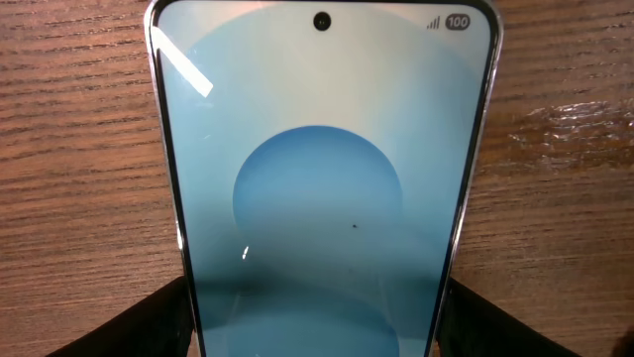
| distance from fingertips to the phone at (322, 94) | 0.058m |
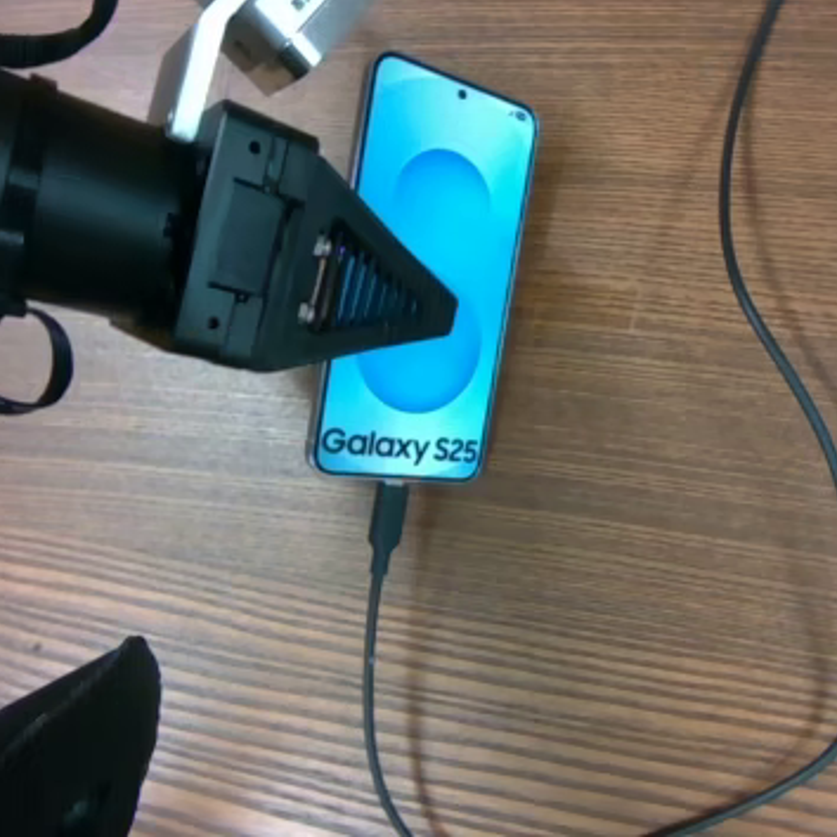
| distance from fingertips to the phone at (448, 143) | 0.220m |
